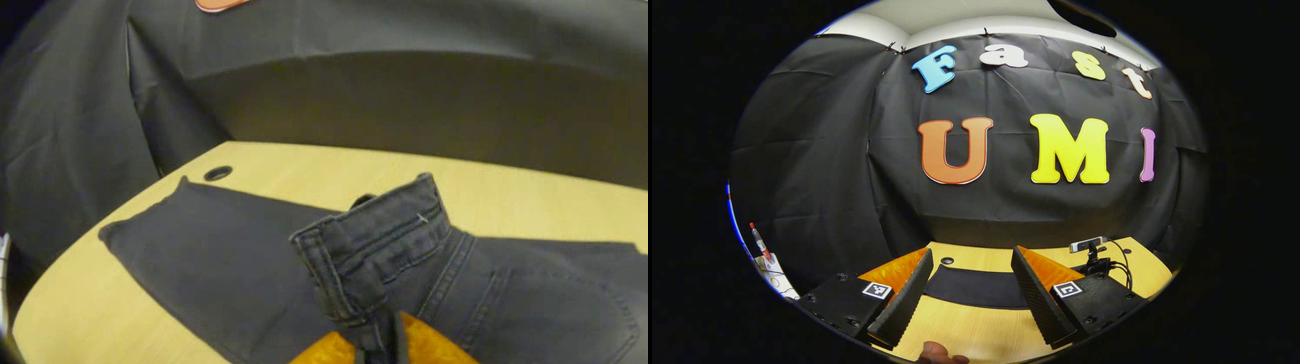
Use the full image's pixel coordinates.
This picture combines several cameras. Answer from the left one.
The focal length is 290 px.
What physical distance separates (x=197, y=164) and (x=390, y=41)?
44.4cm

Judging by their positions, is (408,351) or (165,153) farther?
(165,153)

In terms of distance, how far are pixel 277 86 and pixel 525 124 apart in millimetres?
385

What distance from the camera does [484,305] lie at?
0.496ft

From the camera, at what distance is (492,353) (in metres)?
0.114

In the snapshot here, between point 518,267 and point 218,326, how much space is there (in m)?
0.254

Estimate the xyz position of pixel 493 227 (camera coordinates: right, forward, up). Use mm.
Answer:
(172, 242, -51)

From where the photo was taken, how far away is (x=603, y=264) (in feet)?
0.467

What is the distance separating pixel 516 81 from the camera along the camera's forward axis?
261 mm

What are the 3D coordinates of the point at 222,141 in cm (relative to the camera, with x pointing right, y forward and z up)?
(-23.5, 60.1, 10.6)

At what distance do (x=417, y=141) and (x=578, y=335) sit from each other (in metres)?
0.361

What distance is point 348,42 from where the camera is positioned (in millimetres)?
335

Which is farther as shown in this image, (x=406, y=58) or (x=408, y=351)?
(x=406, y=58)

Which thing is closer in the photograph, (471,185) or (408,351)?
(408,351)

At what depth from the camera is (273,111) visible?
49.0 centimetres

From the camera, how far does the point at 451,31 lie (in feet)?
0.867

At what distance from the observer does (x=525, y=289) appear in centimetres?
15.1

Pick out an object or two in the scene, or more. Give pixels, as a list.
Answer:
- desk (106, 339)
- jeans (429, 286)
